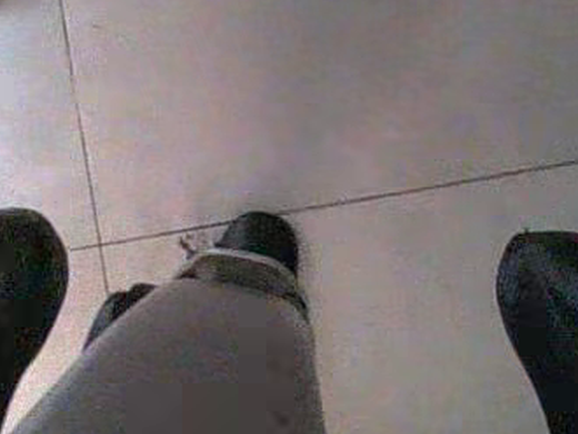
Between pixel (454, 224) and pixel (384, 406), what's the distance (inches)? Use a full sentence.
The 3D distance between pixel (454, 224) and pixel (384, 406) comes to 6.6 in.
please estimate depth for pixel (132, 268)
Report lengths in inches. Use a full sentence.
Pixel (132, 268) has a depth from the camera of 24.1 in.
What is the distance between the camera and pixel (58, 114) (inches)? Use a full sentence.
The camera sees pixel (58, 114) at a depth of 23.7 in.
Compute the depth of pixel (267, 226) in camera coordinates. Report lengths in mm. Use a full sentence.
Pixel (267, 226) is at a depth of 595 mm.
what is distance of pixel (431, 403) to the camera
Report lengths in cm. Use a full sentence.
In this image, the depth of pixel (431, 403) is roughly 62.1 cm.
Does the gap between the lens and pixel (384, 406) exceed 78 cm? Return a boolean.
false
